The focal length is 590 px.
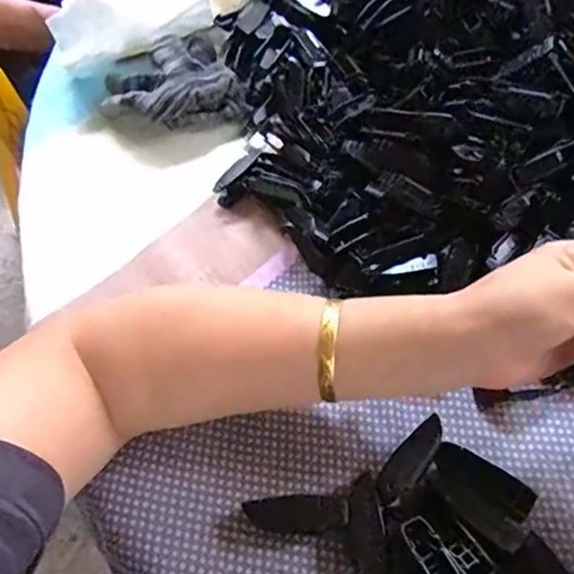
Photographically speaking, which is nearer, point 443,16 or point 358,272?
point 358,272

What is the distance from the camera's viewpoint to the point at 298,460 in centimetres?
33.1

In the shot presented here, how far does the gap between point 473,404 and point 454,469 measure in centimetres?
4.7

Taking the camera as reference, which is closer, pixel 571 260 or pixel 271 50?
pixel 571 260

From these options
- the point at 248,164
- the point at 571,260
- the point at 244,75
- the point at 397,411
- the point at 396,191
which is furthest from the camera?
the point at 244,75

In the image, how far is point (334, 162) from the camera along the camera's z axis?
40.7 centimetres

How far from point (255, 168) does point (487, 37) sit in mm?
192

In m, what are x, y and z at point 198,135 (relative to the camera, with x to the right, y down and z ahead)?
(-0.069, -0.118, 0.476)

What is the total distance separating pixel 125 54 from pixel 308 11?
0.157m

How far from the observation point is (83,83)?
511mm

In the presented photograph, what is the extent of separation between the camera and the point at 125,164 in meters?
0.471

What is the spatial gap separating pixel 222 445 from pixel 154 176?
234 millimetres

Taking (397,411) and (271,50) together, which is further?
(271,50)

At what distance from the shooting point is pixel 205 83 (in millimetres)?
471

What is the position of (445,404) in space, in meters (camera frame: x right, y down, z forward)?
(0.095, 0.071, 0.345)

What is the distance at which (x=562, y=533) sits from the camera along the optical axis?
0.304 m

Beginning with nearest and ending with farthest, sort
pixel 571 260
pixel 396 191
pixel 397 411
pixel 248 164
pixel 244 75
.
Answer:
pixel 571 260
pixel 397 411
pixel 396 191
pixel 248 164
pixel 244 75

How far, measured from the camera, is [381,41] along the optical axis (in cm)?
46.9

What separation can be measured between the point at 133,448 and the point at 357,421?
0.132m

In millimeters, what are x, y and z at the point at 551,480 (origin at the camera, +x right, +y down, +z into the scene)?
(148, 108, 318)

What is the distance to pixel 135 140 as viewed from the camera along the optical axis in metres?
0.474

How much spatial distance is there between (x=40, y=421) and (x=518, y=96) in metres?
0.347

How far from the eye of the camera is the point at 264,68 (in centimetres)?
48.3
